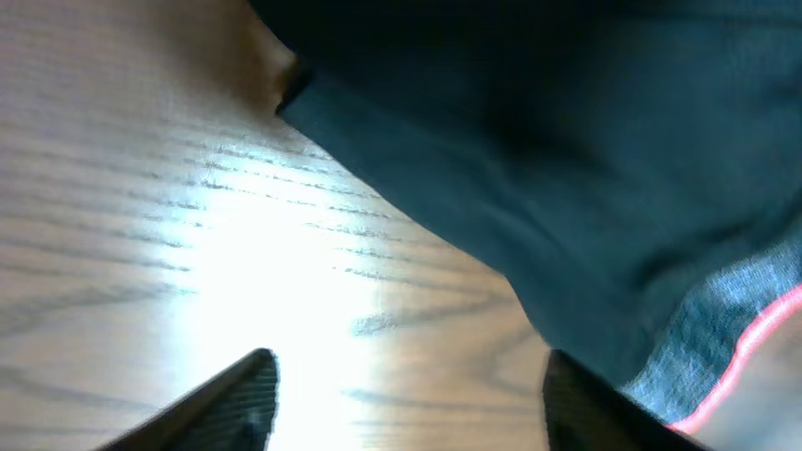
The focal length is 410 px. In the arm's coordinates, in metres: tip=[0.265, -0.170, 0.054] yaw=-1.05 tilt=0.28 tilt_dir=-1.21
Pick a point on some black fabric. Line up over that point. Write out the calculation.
Black fabric: at (574, 127)
Where the gripper would land: (352, 231)
Offset right in the picture ~ 0.083 m
Offset up in the picture ~ 0.036 m
Picture right, in the arm's axes = (cos(yaw), sin(yaw)) = (cos(-1.05), sin(-1.05)) = (0.498, -0.867)
Picture up, in the arm's axes = (-sin(yaw), cos(yaw)) = (0.867, 0.498)
Move = offset right * picture right + offset up * picture up = 0.083 * (0.498, -0.867) + 0.036 * (0.867, 0.498) = (0.073, -0.054) m
Goal = tip + move = (0.265, -0.170) + (0.073, -0.054) = (0.338, -0.224) m
Distance to move = sqrt(0.073**2 + (-0.054)**2) = 0.091 m
Already lined up (within 0.02 m)? 0.091 >= 0.02, so no
